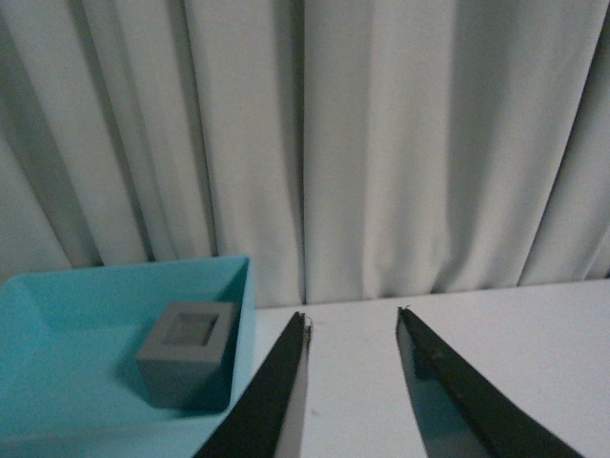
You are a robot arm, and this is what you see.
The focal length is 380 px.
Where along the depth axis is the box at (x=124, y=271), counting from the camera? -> 49.2 centimeters or so.
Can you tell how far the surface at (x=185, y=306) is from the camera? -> 45.0 centimeters or so.
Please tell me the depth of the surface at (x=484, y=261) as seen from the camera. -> It's 53.6 centimeters away.
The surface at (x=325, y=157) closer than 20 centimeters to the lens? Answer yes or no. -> no
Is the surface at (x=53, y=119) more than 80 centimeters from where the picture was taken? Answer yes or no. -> no
